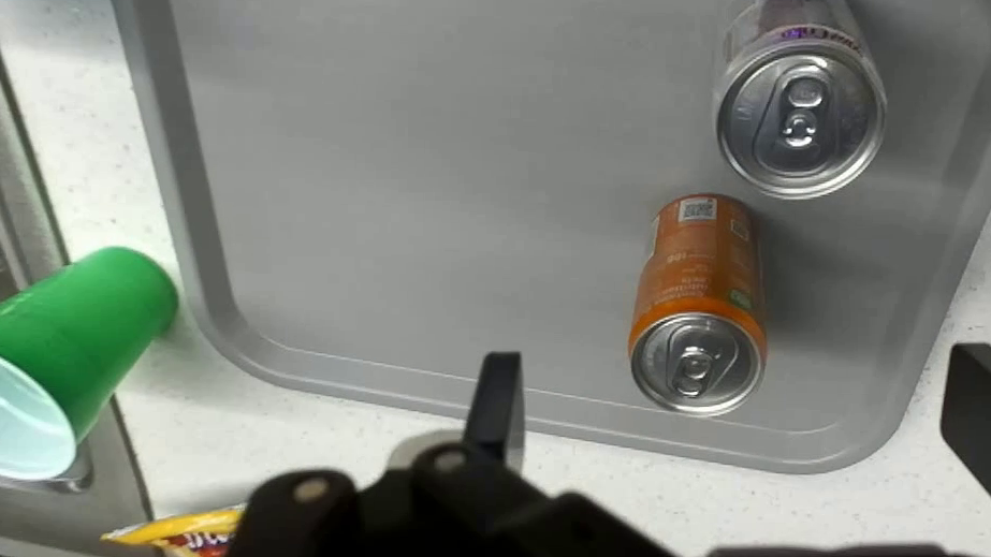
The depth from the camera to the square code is 37.3cm.
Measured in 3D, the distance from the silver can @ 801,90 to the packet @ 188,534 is 56.0cm.
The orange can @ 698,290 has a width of 5.3cm.
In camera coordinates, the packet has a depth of 59.0cm.
